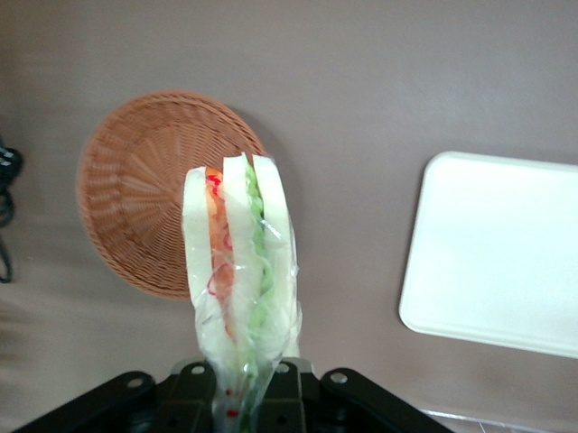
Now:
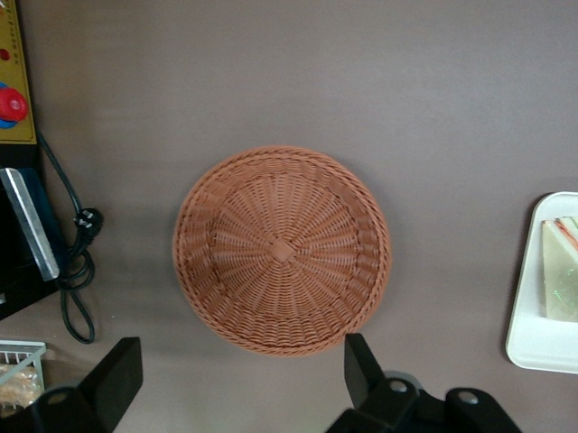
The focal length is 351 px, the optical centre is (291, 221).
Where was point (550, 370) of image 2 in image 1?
[442, 334]
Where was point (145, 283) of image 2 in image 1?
[62, 226]
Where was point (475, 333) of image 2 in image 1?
[371, 293]
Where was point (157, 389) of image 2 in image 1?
[70, 333]
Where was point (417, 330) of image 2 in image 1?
[315, 287]
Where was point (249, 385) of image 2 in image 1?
[155, 334]
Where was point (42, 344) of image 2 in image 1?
out of view
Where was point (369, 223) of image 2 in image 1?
hidden
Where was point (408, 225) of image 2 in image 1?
[306, 179]
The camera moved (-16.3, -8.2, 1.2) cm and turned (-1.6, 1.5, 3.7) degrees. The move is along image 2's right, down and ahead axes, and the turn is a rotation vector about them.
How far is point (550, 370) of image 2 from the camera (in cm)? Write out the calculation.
Match in image 1: (442, 334)
Lens distortion: small
Corrected for the turn = (442, 334) rotated by (1.6, -1.5, -3.7) degrees = (437, 313)
Parallax in x = 437 - 550 = -113 px
Pixels from centre = 437 - 291 = 146 px
Depth = (focal length * move right - pixels from centre * move ahead) / parallax = (351 * (-16.3) - 146 * 1.2) / (-113) = (-5721.3 - 175.2) / (-113) = -5896.5 / (-113) = 52.2 cm
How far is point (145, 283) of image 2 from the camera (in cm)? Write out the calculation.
Match in image 1: (62, 226)
Lens distortion: small
Corrected for the turn = (62, 226) rotated by (1.6, -1.5, -3.7) degrees = (49, 232)
Parallax in x = 49 - 145 = -96 px
Pixels from centre = 49 - 291 = -242 px
Depth = (focal length * move right - pixels from centre * move ahead) / parallax = (351 * (-16.3) - (-242) * 1.2) / (-96) = (-5721.3 - (-290.4)) / (-96) = -5430.9 / (-96) = 56.6 cm
